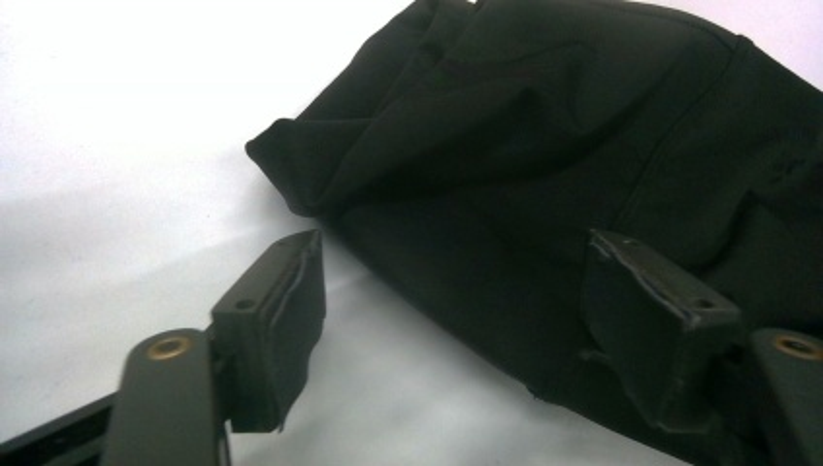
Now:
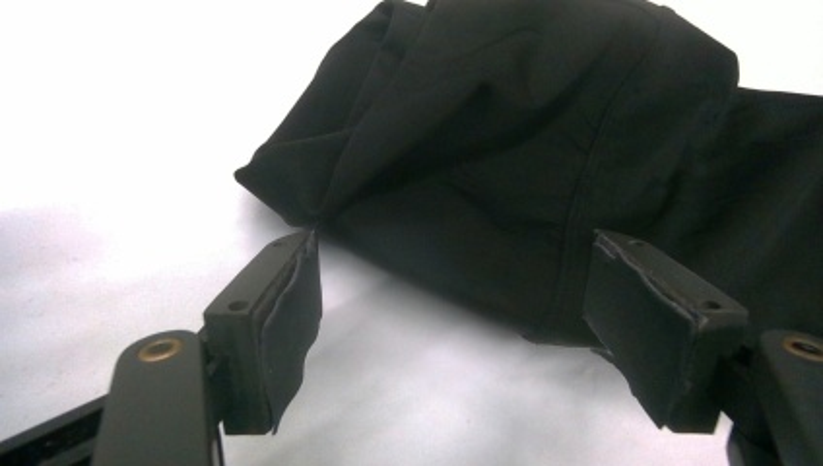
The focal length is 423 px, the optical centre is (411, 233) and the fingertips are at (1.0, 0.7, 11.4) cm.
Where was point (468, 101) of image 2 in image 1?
[505, 104]
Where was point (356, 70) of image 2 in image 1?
[391, 64]
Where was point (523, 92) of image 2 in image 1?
[567, 111]
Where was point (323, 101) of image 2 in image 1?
[353, 88]
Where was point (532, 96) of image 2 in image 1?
[578, 118]
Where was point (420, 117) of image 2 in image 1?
[451, 117]
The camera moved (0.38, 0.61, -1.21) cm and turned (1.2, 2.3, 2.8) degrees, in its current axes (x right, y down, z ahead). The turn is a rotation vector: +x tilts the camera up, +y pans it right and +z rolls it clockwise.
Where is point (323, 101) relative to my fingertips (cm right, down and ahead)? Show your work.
Same point in image 1: (353, 88)
Lens distortion: small
With the camera's turn undone = (353, 88) rotated by (-1.2, -2.3, -2.8) degrees = (329, 100)
Parallax in x = 329 - 323 = 6 px, too small to triangulate
Depth: about 16.5 cm
Right of the camera = (x - centre x) * depth / focal length = (323 - 411) * 16.5 / 423 = -3.4 cm
Down from the camera = (y - centre y) * depth / focal length = (101 - 233) * 16.5 / 423 = -5.1 cm
From the fingertips = (right, down, depth) - fingertips = (-3.4, -5.1, 16.5) - (1.0, 0.7, 11.4) = (-4.4, -5.8, 5.1) cm
Between the fingers? no
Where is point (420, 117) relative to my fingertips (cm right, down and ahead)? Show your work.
Same point in image 1: (451, 117)
Lens distortion: small, but the point shifts too little to triangulate reliably
Depth: about 14.0 cm
Right of the camera = (x - centre x) * depth / focal length = (420 - 411) * 14.0 / 423 = 0.3 cm
Down from the camera = (y - centre y) * depth / focal length = (117 - 233) * 14.0 / 423 = -3.8 cm
From the fingertips = (right, down, depth) - fingertips = (0.3, -3.8, 14.0) - (1.0, 0.7, 11.4) = (-0.7, -4.5, 2.6) cm
Between the fingers? no
